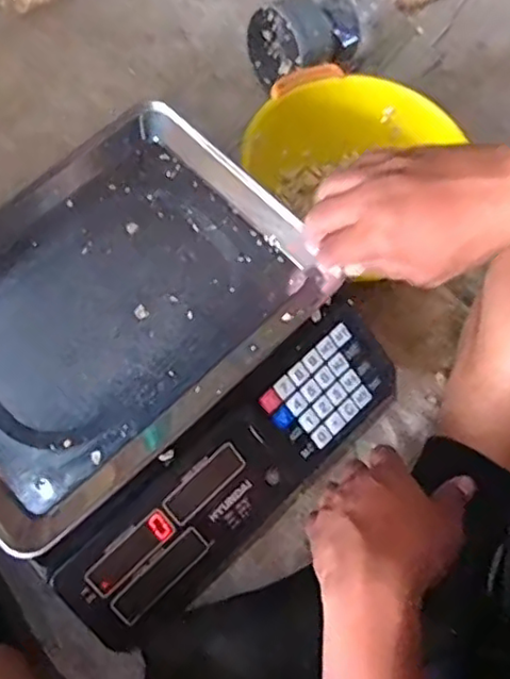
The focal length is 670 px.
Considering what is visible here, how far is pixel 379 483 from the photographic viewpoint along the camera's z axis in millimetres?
475

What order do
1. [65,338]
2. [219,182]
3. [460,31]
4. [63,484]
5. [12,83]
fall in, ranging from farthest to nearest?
[460,31], [12,83], [219,182], [65,338], [63,484]

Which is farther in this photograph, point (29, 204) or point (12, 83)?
point (12, 83)

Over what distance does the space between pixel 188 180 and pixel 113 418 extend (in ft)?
0.718

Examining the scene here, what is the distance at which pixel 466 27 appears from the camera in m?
0.823

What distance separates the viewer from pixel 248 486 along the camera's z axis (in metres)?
0.538

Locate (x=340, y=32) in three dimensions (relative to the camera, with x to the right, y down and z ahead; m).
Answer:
(0.087, -0.325, 0.733)

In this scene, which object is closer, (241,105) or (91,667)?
(91,667)

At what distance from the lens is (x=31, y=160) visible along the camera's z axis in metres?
0.691

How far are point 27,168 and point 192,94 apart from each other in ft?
0.711

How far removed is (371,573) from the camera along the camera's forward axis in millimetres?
406

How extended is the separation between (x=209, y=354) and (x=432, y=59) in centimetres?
48.8

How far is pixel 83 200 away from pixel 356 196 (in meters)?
0.237

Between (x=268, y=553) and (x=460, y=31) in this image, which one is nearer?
(x=268, y=553)

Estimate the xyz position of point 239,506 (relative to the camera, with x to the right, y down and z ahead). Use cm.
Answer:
(-1.4, 13.5, 53.6)

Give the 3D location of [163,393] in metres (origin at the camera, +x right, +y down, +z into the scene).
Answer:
(-0.071, 0.042, 0.507)

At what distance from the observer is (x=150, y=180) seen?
0.580 m

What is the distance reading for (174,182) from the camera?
579 millimetres

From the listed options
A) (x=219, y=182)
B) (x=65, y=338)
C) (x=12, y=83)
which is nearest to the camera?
(x=65, y=338)

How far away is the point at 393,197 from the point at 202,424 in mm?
216

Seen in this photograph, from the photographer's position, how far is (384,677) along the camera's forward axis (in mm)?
371

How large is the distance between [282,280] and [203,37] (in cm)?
40.4

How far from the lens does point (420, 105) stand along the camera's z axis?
667 millimetres
